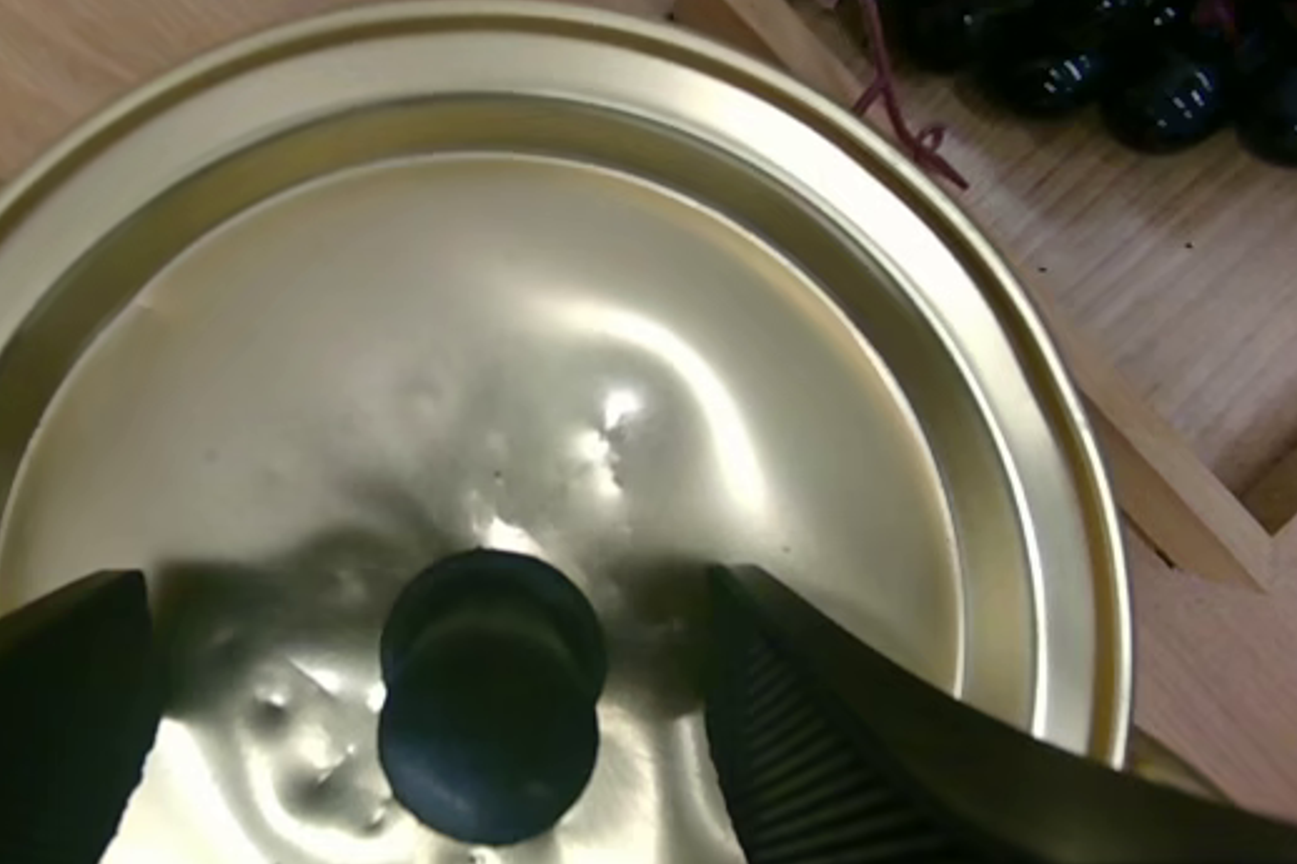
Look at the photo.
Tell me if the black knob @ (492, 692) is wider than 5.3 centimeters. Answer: no
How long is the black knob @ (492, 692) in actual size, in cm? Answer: My estimate is 3.4 centimeters.
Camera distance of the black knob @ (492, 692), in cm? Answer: 9.7 centimeters, roughly.
